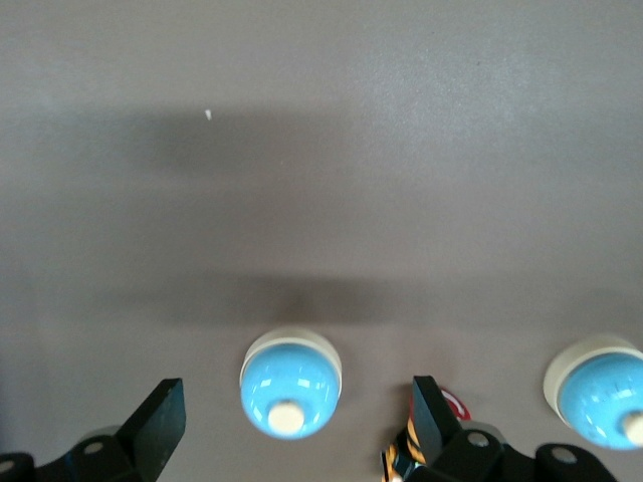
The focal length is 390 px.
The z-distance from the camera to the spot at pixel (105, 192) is 22.0 cm.
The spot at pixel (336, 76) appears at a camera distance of 19.9 cm.
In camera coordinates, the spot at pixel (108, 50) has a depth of 19.7 cm.
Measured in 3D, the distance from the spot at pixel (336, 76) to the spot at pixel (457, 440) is 17.1 cm.
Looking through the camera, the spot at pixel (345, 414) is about 26.2 cm away.
